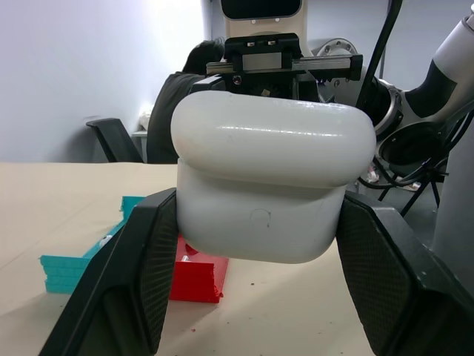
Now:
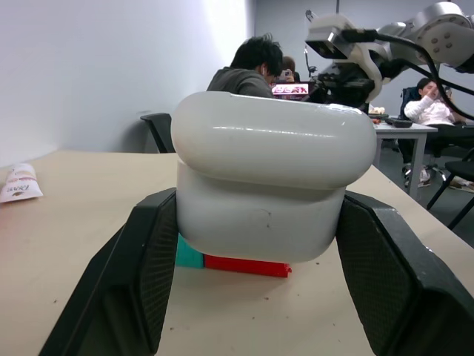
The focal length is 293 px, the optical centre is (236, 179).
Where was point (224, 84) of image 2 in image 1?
[176, 89]
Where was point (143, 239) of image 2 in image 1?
on the gripper
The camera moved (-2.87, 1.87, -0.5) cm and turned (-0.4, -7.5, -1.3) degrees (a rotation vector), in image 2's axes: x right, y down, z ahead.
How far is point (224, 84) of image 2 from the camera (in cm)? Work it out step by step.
Match in image 1: (176, 89)
Lens distortion: small
Without the rotation = (176, 89) rotated by (0.4, 7.5, 1.3) degrees = (217, 87)
Parallax in x = 217 - 224 = -7 px, too small to triangulate
Estimated depth ≈ 101.4 cm
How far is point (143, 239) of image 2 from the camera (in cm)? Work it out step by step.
Match in image 1: it moves with the camera, so can't triangulate
Estimated depth ≈ 6.6 cm
